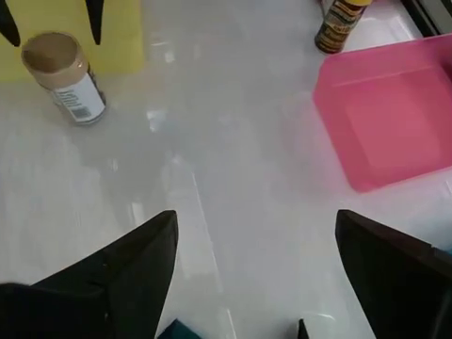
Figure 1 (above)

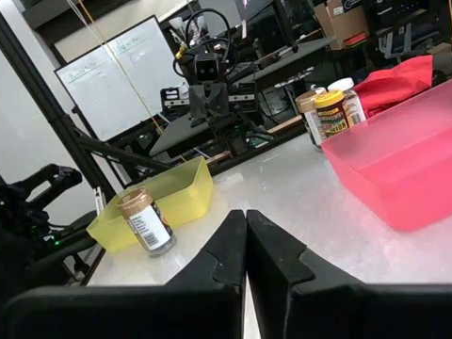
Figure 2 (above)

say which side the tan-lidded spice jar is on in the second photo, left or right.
Left
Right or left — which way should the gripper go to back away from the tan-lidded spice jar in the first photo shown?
Right
